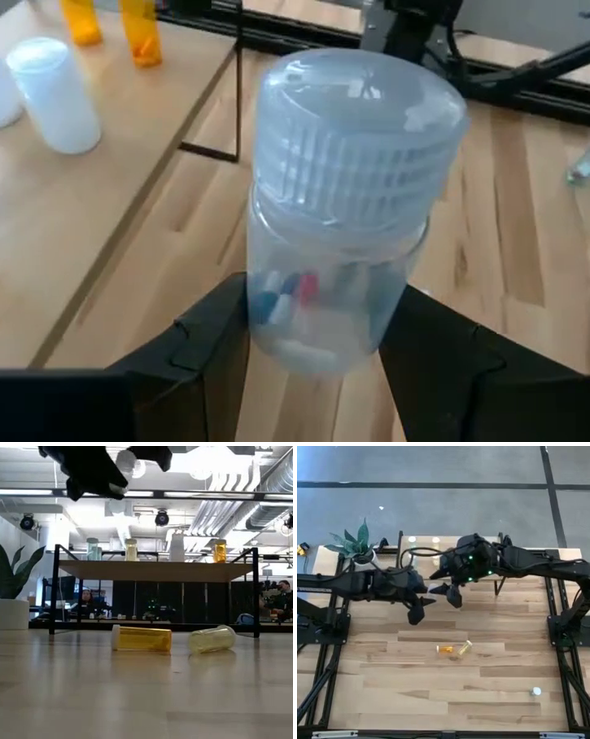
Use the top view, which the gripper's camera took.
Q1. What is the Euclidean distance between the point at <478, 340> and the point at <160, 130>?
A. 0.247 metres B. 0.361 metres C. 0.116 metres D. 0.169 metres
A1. A. 0.247 metres

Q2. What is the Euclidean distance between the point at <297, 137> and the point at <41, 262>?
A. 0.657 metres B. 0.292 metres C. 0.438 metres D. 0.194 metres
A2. D. 0.194 metres

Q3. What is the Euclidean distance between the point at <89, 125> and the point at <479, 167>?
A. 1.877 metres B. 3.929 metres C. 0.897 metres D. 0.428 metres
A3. D. 0.428 metres

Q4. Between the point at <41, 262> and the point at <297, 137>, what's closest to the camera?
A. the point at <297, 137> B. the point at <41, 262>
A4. A. the point at <297, 137>

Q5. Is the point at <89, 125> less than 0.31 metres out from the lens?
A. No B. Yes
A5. B. Yes

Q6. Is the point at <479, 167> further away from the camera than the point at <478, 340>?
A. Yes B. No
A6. A. Yes

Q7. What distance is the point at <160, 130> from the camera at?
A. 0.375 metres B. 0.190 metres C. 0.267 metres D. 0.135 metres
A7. C. 0.267 metres

